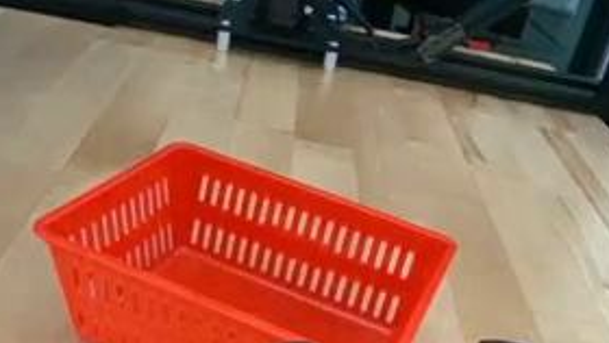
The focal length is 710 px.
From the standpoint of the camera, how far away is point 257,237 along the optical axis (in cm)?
37.4

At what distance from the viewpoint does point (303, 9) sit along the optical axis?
0.713 m

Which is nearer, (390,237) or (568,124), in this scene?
(390,237)

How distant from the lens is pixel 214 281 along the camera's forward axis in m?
0.373

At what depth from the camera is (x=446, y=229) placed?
47.0 cm

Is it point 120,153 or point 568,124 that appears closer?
point 120,153

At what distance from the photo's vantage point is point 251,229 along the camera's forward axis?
1.228 feet

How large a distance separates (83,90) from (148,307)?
0.334m

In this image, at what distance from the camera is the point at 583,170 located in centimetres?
60.8

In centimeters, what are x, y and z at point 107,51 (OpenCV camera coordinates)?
(-17.6, -10.6, 65.5)

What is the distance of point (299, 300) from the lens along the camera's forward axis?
0.370m

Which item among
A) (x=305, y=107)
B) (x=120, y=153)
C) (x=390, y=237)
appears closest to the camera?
(x=390, y=237)

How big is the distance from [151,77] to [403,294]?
1.156 feet

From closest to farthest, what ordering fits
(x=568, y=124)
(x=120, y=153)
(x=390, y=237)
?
1. (x=390, y=237)
2. (x=120, y=153)
3. (x=568, y=124)

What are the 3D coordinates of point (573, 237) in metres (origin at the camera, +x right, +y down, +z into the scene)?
(0.191, 0.047, 0.492)

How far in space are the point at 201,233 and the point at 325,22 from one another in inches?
15.49

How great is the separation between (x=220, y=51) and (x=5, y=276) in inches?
15.99

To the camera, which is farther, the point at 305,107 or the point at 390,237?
the point at 305,107

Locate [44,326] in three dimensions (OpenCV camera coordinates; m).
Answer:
(-0.119, 0.071, 0.319)

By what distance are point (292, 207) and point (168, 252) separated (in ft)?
0.251

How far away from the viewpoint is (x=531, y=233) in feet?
1.600

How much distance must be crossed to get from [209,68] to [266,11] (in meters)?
0.097

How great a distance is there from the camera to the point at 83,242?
315 mm
